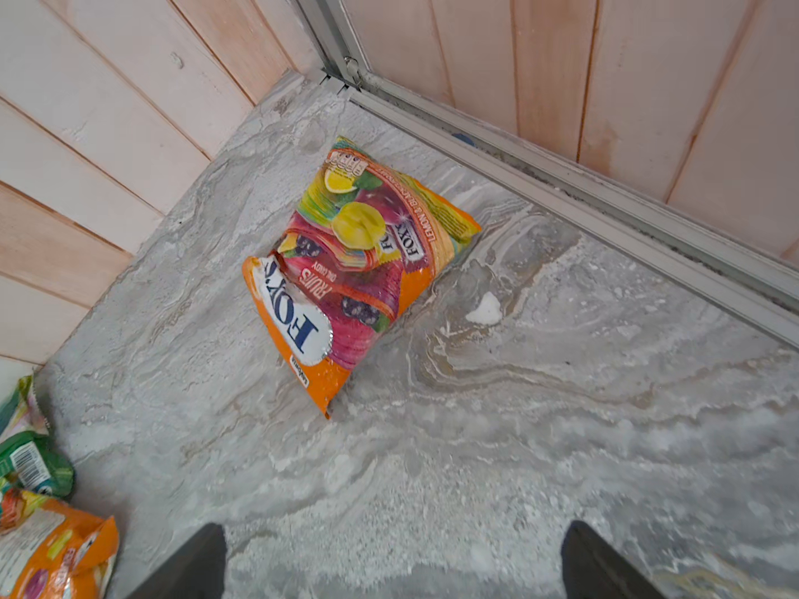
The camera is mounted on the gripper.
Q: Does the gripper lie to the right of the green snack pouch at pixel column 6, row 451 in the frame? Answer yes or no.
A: yes
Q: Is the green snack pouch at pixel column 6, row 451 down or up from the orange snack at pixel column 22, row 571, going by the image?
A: up
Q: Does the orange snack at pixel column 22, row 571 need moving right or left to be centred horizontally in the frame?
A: right
